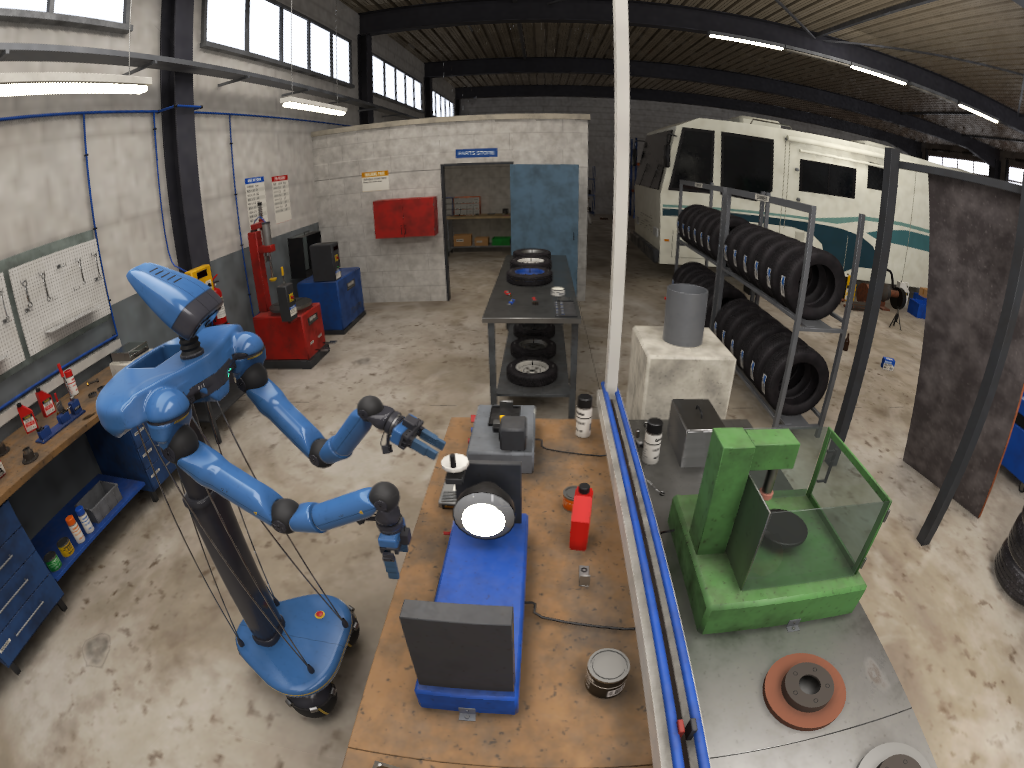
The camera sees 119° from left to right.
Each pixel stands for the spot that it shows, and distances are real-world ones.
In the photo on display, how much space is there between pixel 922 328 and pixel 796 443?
27.783ft

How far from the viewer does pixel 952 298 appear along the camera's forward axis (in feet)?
7.608

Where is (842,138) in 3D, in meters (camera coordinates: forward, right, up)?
(16.773, 14.799, 10.993)

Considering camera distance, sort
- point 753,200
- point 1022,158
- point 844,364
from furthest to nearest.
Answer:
point 1022,158 > point 753,200 > point 844,364

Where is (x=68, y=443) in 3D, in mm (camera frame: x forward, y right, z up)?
(2073, -2615, -351)

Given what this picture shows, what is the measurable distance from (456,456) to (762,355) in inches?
133.98

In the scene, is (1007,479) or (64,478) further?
(1007,479)

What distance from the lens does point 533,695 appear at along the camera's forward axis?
3.426 feet

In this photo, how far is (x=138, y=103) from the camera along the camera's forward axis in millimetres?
2946

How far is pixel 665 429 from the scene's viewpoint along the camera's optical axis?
218.5cm

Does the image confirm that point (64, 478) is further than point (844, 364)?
No

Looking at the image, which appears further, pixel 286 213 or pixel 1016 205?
pixel 286 213

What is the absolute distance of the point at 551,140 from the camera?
6.344 metres

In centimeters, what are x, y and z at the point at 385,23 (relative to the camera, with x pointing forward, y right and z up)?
(744.5, -240.3, 684.8)

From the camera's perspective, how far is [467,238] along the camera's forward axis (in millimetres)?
10666

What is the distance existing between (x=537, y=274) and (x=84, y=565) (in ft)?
14.543

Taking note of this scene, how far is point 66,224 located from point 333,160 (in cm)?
469.4

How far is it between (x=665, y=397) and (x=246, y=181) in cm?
522.6

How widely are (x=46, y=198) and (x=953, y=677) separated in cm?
630.4

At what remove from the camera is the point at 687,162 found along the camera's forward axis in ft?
24.147

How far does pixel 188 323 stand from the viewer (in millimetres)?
1118

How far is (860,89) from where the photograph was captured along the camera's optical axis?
33.507ft

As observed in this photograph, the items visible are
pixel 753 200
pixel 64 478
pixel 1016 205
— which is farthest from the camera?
pixel 753 200
